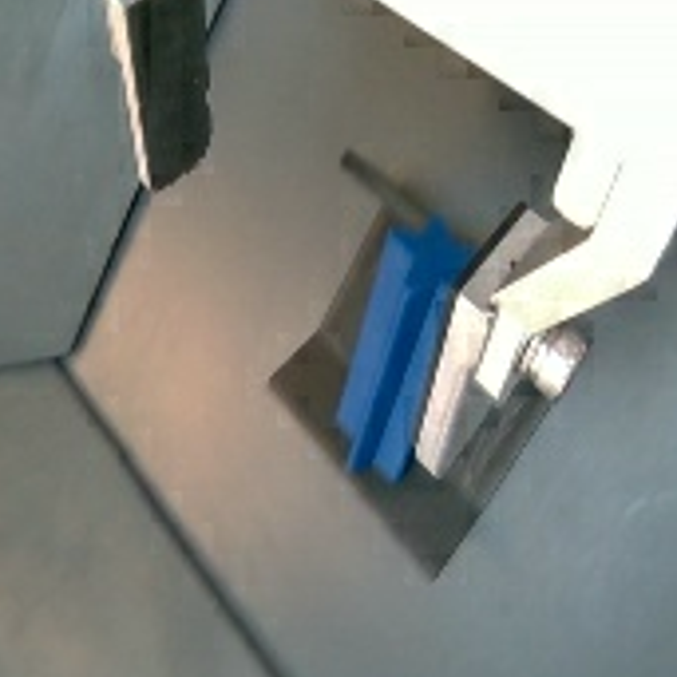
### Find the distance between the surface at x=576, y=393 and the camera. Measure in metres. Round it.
Roughly 0.32 metres from the viewpoint.

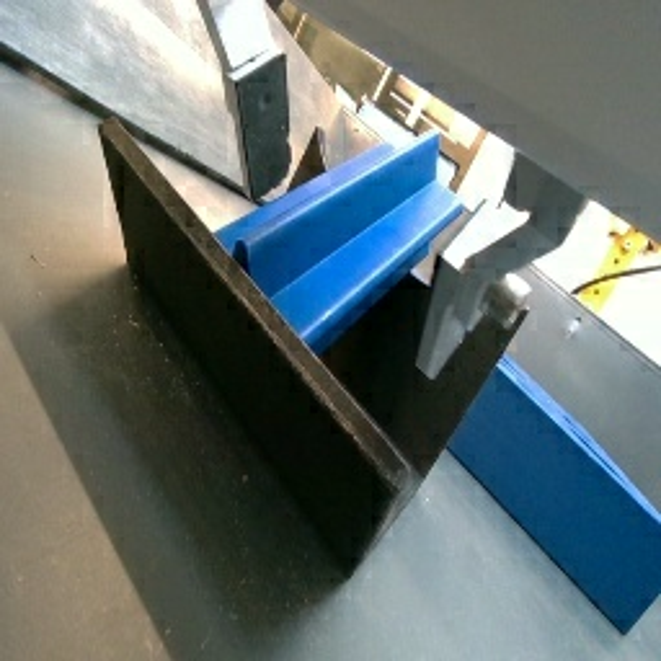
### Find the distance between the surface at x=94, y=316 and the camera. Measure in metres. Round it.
Roughly 0.12 metres from the viewpoint.

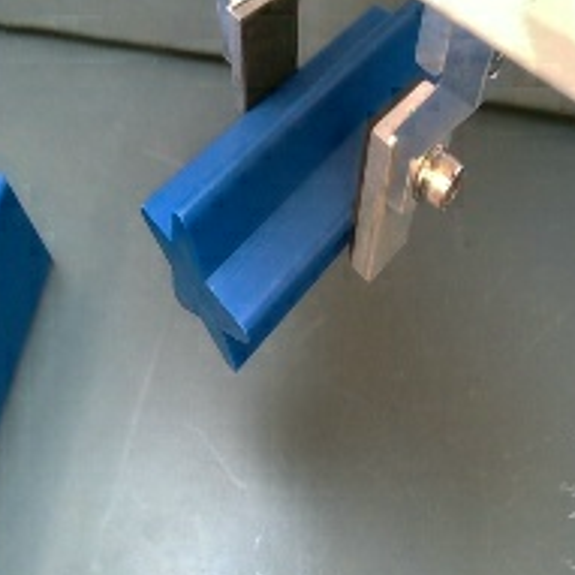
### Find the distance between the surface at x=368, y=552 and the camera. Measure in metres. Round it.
Roughly 0.19 metres from the viewpoint.

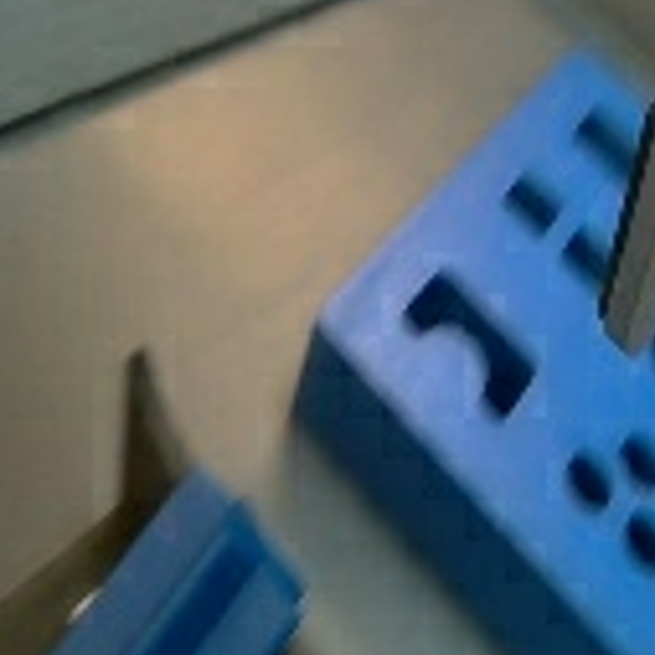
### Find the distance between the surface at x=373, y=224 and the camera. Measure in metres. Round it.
Roughly 0.40 metres from the viewpoint.

